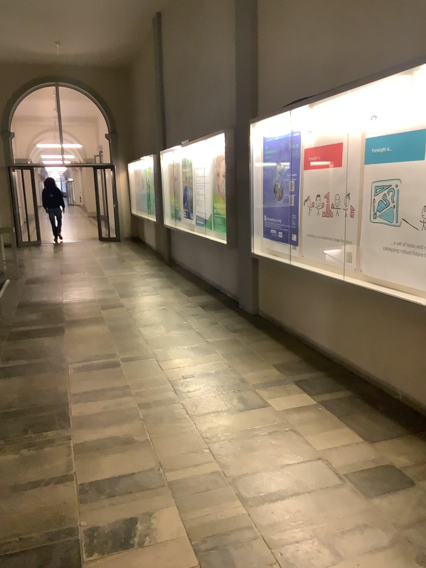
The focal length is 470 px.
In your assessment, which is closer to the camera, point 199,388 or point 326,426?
point 326,426

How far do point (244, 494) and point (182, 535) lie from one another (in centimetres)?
40

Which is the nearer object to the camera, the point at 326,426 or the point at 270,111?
the point at 326,426

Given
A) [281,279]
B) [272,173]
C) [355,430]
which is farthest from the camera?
[281,279]

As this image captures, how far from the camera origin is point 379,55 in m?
3.24

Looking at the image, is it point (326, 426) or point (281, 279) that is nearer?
point (326, 426)

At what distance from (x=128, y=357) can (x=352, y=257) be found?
2148mm

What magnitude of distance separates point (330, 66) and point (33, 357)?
361cm

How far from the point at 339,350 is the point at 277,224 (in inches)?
56.2

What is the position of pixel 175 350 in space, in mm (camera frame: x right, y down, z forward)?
(-347, 687, 4461)

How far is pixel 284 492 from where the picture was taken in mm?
2363

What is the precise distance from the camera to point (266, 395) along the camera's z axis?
137 inches

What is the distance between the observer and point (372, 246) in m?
3.44

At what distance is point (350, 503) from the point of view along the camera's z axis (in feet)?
7.45

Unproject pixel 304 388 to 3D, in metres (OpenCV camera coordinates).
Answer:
(0.70, 0.84, 3.59)

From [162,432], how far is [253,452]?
23.9 inches

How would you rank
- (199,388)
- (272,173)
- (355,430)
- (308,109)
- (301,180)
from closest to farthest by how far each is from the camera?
(355,430) < (199,388) < (308,109) < (301,180) < (272,173)

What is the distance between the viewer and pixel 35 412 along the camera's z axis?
10.8 feet

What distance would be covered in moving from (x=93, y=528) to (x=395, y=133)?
9.46 feet

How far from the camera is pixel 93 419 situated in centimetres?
316

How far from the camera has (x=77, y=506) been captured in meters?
2.31

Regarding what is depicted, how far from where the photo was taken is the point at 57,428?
306 cm

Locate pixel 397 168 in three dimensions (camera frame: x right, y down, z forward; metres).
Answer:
(1.22, -0.72, 3.12)
